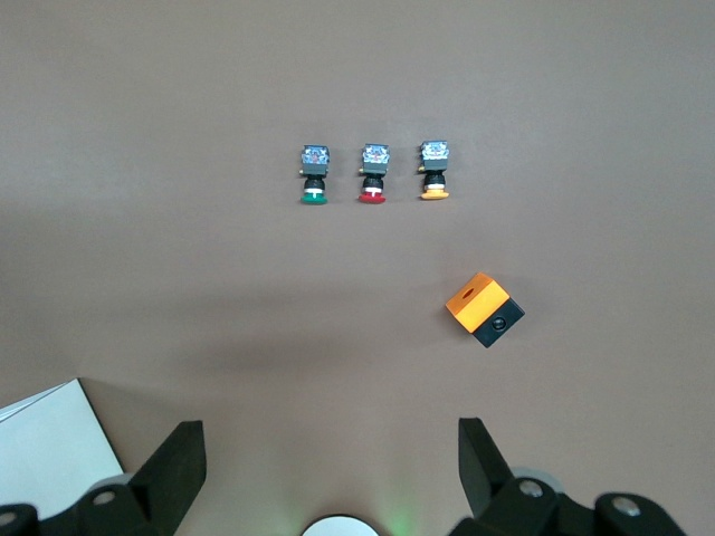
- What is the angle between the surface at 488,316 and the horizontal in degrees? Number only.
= 1
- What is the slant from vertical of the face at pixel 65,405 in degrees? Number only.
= 1
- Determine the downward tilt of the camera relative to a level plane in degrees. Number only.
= 82
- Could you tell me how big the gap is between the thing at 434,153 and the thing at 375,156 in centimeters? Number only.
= 4.3
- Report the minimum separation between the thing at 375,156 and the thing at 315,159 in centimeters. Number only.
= 4.4
